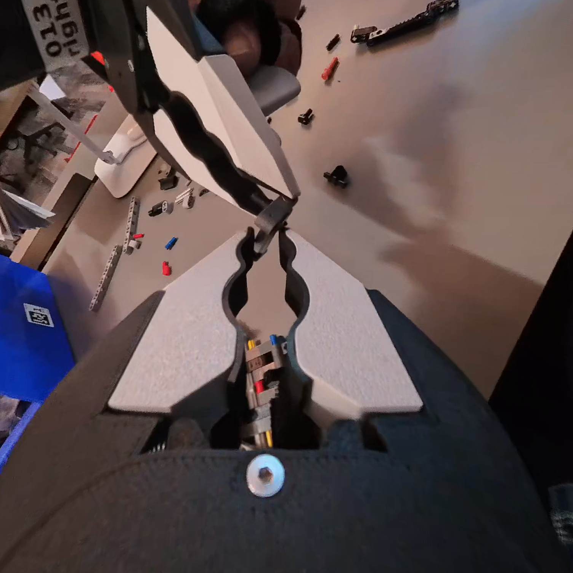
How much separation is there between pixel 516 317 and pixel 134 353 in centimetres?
18.4

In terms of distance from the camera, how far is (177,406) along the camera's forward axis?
6.4 cm

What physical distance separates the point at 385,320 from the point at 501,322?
12.3 centimetres

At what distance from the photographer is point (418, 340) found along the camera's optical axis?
8.1 centimetres

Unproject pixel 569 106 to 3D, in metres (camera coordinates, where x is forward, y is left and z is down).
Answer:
(0.185, -0.167, -0.108)

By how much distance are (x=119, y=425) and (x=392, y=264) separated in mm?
186

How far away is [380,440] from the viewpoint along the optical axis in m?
0.06

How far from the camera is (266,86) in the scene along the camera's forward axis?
139mm

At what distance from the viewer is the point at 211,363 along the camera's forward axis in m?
0.07

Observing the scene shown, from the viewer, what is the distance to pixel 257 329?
0.808 feet

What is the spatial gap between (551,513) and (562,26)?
0.28m

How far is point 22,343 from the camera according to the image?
31.4 centimetres

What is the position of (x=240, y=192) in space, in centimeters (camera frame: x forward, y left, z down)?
(14.5, 2.3, -4.6)

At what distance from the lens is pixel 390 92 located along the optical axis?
0.821ft

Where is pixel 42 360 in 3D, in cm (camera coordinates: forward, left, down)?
(31.6, 25.8, 7.7)

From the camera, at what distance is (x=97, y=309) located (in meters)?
0.36

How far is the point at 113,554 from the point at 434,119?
275mm

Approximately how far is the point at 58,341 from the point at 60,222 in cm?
26.2
